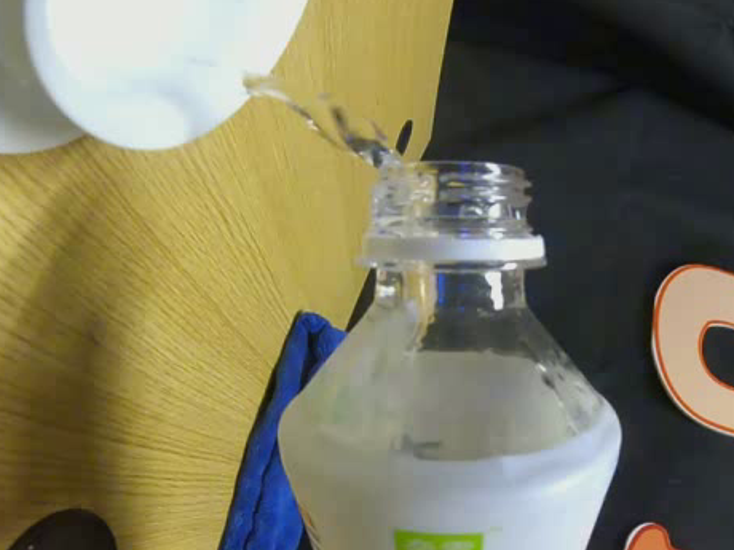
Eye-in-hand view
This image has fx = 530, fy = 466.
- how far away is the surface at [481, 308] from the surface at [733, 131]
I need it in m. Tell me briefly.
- Around 0.965 m.
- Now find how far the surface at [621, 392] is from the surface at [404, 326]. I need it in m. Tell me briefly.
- 0.475 m
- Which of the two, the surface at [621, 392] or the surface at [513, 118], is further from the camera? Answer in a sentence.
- That's the surface at [513, 118].
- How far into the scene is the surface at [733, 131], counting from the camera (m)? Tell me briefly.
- Somewhere near 0.728 m.
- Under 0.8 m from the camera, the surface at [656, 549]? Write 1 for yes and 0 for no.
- 1
